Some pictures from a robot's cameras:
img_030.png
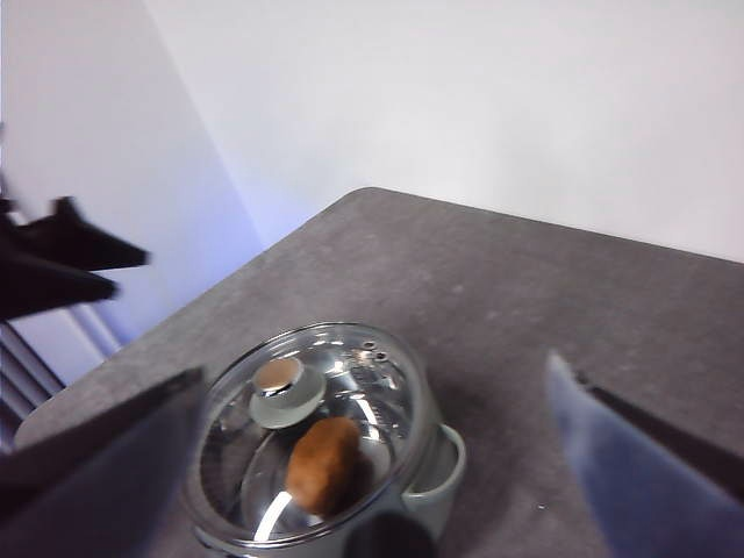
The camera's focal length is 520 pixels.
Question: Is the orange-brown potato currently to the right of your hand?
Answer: no

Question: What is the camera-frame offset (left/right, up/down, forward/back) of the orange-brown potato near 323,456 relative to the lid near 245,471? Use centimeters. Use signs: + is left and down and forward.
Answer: -8.4, -3.2, -5.0

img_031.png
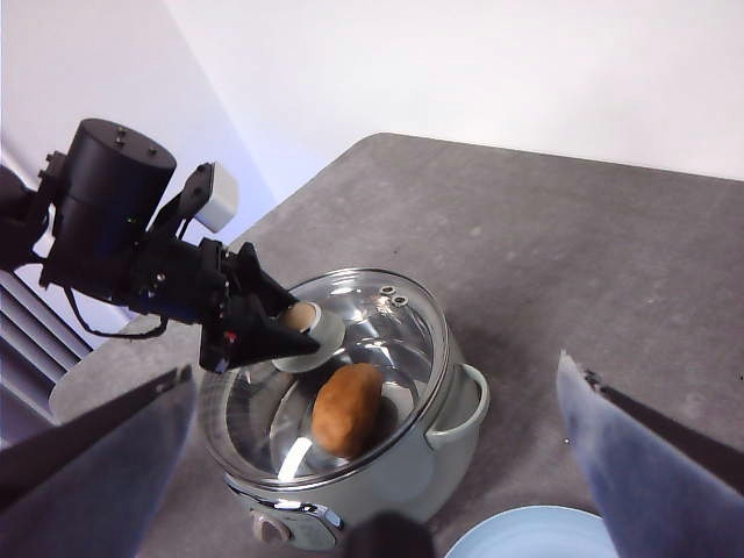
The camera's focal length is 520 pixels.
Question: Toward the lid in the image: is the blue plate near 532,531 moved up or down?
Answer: up

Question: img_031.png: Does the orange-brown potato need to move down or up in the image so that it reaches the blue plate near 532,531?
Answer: down

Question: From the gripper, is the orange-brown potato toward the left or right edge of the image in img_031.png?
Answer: left

